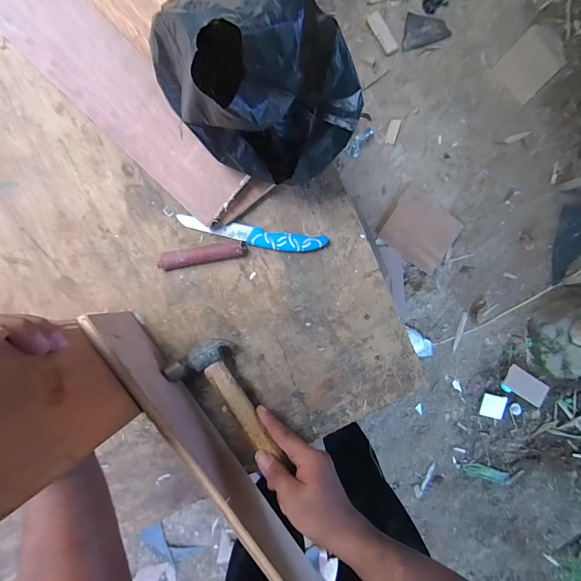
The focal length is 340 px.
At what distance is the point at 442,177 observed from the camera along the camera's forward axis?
3.992 ft

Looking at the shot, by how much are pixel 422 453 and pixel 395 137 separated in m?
1.185

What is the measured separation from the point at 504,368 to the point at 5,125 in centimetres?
145.4

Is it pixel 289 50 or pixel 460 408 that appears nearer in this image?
pixel 289 50

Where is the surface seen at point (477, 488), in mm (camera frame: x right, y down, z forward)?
(731, 772, 1192)

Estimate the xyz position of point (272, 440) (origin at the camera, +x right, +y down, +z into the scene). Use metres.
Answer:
(-0.019, 0.179, 0.394)

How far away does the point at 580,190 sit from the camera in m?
1.197

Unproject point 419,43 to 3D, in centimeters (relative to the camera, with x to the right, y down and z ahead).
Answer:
(45.6, -85.0, 121.8)

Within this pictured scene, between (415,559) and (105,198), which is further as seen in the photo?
(105,198)

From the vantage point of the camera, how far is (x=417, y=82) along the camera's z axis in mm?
1202

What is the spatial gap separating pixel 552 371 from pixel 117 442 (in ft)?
4.542

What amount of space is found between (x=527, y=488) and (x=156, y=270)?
1531mm

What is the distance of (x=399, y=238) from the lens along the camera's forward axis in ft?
3.997

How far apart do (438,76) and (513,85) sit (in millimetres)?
271

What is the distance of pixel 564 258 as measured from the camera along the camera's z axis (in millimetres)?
1174

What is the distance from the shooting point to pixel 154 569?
1.296m

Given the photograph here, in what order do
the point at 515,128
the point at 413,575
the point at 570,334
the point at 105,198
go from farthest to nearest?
the point at 515,128 → the point at 570,334 → the point at 105,198 → the point at 413,575

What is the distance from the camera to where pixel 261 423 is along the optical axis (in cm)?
40.0

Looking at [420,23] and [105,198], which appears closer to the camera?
[105,198]

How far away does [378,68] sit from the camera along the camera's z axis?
1225 millimetres

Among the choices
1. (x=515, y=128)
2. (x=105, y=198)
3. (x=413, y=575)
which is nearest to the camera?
(x=413, y=575)

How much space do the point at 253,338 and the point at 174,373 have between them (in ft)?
0.334

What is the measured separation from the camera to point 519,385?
1187 mm
